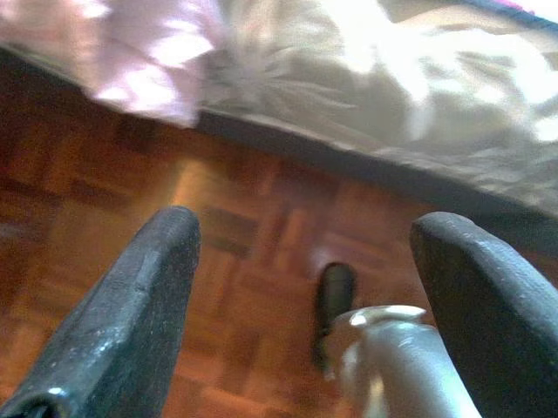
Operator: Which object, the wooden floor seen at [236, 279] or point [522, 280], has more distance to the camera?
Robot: the wooden floor seen at [236, 279]
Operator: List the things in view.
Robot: Two dark gripper fingers, parquet floor, shiny pale fabric, pinkish fabric, a silvery object with a black part
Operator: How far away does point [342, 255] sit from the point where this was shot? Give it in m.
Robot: ~0.698 m
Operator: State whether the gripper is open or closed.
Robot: Open
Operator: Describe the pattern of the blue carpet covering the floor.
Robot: It's not blue carpet; it's reddish-brown wooden parquet.
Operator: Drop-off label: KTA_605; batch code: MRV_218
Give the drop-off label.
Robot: KTA_605
